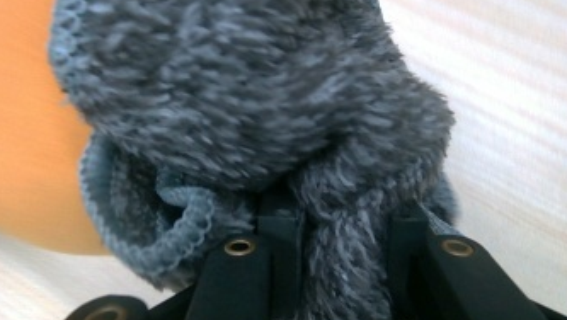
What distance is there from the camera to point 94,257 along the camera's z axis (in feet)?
0.49

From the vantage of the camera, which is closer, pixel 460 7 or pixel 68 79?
pixel 68 79

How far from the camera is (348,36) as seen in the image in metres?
0.08

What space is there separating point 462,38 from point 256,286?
14.7 cm

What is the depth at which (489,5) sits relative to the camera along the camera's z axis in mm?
161

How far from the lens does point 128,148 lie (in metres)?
0.08

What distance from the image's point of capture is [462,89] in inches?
6.04

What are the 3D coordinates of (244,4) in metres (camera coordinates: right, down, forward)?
(-0.008, -0.030, 0.072)

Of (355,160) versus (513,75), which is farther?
(513,75)

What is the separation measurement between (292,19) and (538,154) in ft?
0.41

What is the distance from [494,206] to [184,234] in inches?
4.76

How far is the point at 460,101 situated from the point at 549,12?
59 millimetres

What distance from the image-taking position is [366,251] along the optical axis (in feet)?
0.25

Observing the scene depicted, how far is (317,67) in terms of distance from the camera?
2.98 inches

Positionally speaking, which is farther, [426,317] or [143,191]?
[143,191]

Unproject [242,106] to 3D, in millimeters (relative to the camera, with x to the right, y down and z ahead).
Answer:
(-8, -11, 74)

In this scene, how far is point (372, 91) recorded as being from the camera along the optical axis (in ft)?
0.25

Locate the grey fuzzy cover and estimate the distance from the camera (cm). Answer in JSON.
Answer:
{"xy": [259, 80], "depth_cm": 7.4}
